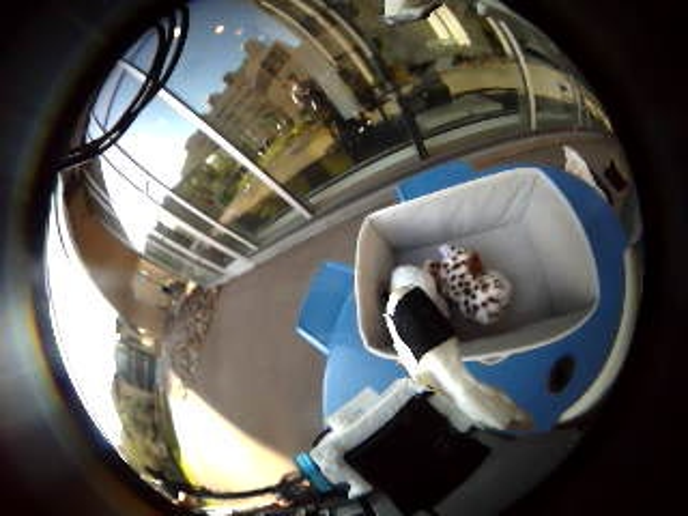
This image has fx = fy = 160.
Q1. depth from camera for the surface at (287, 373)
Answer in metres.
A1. 1.24 m

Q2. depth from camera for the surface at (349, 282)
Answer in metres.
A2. 0.86 m

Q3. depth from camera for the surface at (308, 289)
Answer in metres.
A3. 1.58 m

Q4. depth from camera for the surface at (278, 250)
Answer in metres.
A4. 2.17 m

